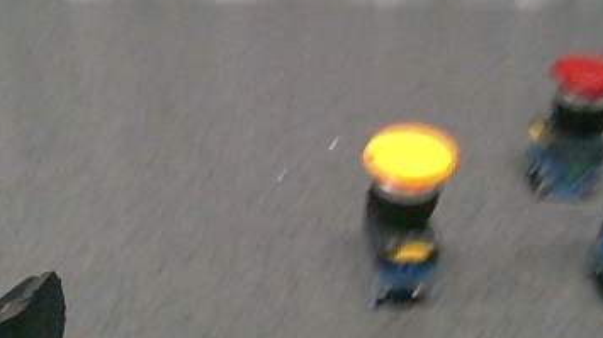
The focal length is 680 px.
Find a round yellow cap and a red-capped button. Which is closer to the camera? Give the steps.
Round yellow cap: at (408, 157), depth ≈ 28.6 cm
Red-capped button: at (588, 75), depth ≈ 35.7 cm
Comparison: 28.6 < 35.7
Answer: round yellow cap
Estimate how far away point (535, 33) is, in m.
0.62
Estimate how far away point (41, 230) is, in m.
0.36
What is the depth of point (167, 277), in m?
0.33
